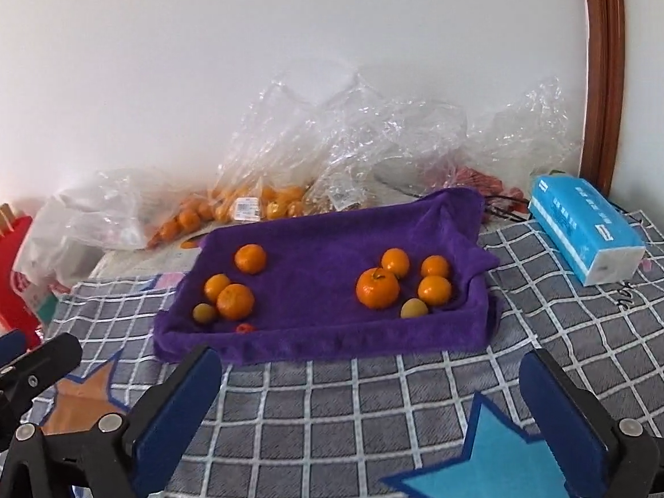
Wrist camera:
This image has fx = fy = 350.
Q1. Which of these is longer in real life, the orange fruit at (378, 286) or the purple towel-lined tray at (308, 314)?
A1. The purple towel-lined tray.

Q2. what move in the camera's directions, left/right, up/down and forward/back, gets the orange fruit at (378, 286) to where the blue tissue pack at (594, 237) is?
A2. Right: 9.1 inches, up: 2.0 inches, back: 1.0 inches.

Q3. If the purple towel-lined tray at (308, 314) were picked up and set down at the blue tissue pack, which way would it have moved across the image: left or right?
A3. Right.

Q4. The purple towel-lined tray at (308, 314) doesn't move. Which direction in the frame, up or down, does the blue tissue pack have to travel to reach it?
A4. Down.

